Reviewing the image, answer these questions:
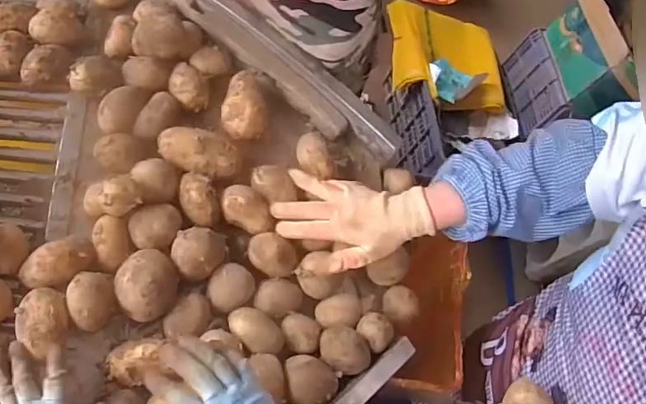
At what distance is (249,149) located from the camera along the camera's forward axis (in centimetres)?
66.1

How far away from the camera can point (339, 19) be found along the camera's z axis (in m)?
0.64

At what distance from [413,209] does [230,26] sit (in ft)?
1.16

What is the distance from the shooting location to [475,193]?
22.38 inches

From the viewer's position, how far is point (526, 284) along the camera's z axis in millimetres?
1470

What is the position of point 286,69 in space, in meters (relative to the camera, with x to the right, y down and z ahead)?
(-0.043, -0.179, 0.676)

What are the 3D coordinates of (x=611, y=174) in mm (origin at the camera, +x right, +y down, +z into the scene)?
(327, -34, 489)

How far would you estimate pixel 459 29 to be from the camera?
1530mm

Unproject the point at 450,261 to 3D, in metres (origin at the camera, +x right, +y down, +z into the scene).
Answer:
(0.206, 0.087, 0.781)

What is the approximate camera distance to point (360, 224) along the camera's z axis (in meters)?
0.58

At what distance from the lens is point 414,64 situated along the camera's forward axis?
1472 millimetres

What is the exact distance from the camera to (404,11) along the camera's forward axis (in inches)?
60.56

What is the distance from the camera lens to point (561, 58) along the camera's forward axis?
128.9 cm
